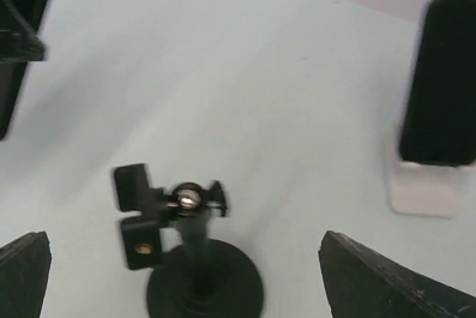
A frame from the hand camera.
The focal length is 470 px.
From the viewpoint of someone looking back toward the camera, is the dark phone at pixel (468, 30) on their left or right? left
As a diptych made by cutting this image in two, which panel shows the dark phone, left or right? right
